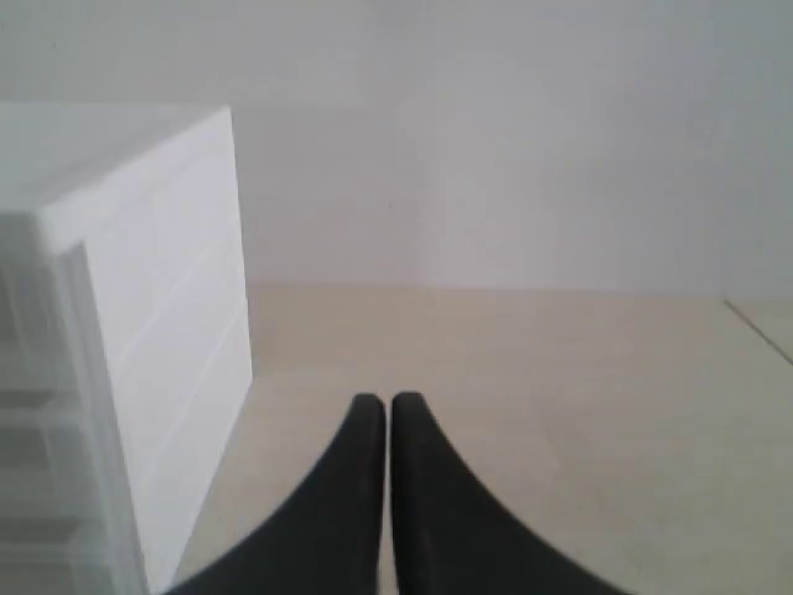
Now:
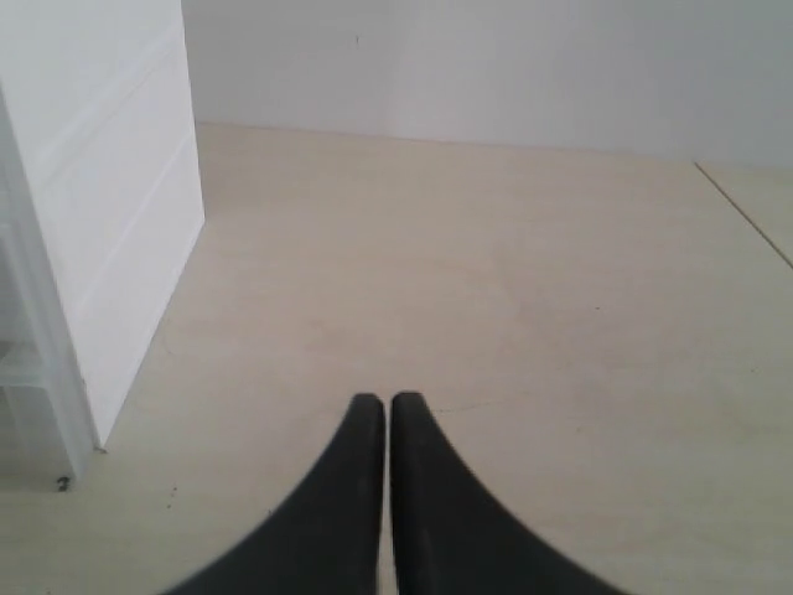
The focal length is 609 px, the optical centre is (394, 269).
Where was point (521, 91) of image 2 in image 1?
[544, 241]
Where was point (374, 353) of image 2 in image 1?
hidden
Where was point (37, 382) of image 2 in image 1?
[102, 561]
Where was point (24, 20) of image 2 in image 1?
[117, 245]
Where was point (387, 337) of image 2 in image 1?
hidden
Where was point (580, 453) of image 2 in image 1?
out of view
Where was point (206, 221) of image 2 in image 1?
[254, 380]
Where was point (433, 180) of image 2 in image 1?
[466, 328]
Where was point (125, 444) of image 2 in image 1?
out of view
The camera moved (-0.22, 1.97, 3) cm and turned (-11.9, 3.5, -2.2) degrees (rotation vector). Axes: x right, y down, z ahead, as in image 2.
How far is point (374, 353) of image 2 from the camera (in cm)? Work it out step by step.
Same point in image 1: hidden, so can't triangulate
Estimated depth ≈ 39.0 cm
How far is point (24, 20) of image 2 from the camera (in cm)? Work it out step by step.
Same point in image 1: (117, 245)
Lens distortion: small
With the camera's turn undone = (117, 245) rotated by (11.9, -3.5, 2.2) degrees = (64, 100)
Disparity in y = 100 - 20 = 80 px
Pixels from centre = 100 - 269 = -169 px
Depth = (focal length · move down - pixels from centre · move ahead) / disparity = (609 · 1.97 - (-169) · 3) / 80 = (1199.73 - (-507)) / 80 = 1706.73 / 80 = 21.3 cm
